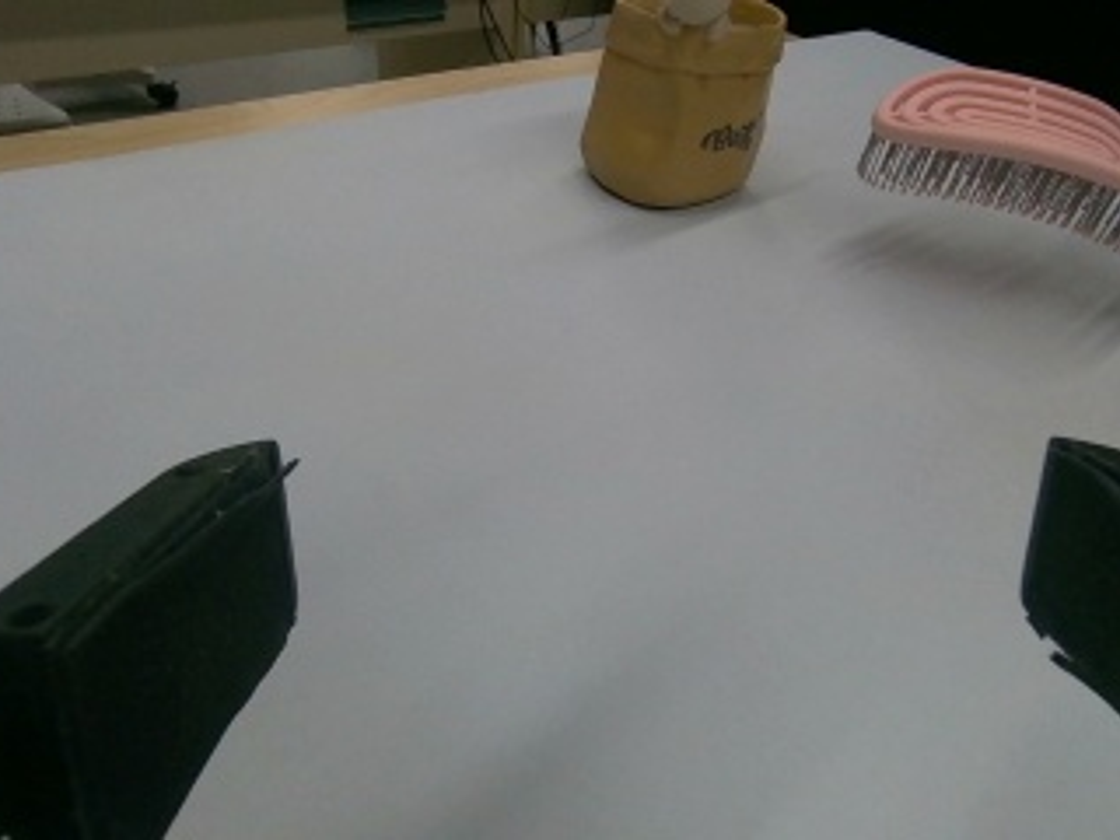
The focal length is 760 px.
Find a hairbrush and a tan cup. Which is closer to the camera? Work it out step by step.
Hairbrush: pixel (1009, 148), depth ≈ 28.0 cm
Tan cup: pixel (684, 96), depth ≈ 31.2 cm
Depths: 28.0 < 31.2
Closer to the camera: hairbrush
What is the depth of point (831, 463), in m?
0.229
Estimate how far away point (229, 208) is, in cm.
31.1
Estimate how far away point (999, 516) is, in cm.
21.9
